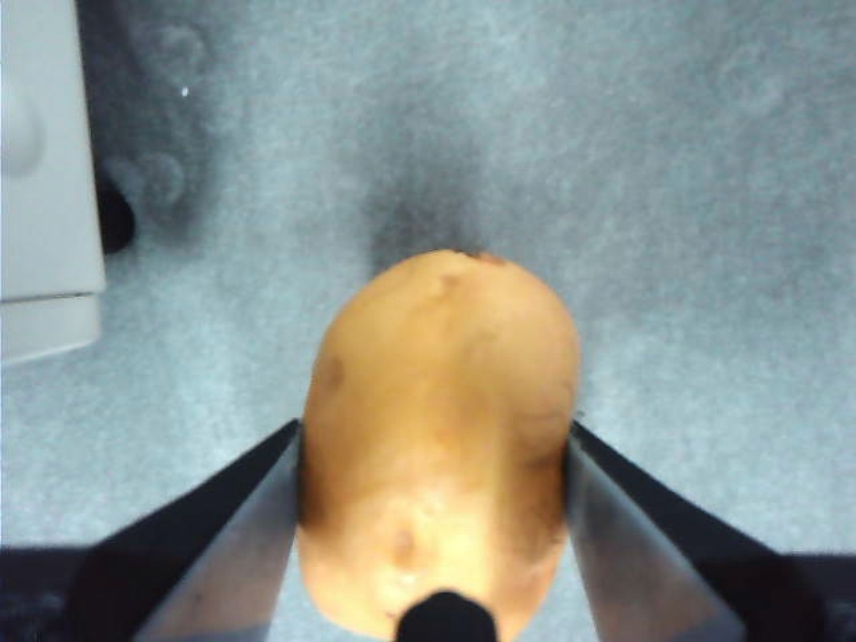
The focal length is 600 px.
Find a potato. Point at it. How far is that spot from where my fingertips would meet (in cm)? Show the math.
Where the fingertips would meet: pixel (438, 435), depth ≈ 13.4 cm
Potato: pixel (447, 371), depth ≈ 10.9 cm
Ahead = object depth − fingertip depth = 10.9 − 13.4 = -2.5 cm
Right of the fingertips ≈ 0.2 cm
Down from the fingertips ≈ -1.6 cm
Distance = √(ahead² + right² + down²) = √((-2.5)² + 0.2² + (-1.6)²) = 3.0 cm
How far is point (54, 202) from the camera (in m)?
0.13
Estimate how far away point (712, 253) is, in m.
0.16
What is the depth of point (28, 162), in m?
0.12
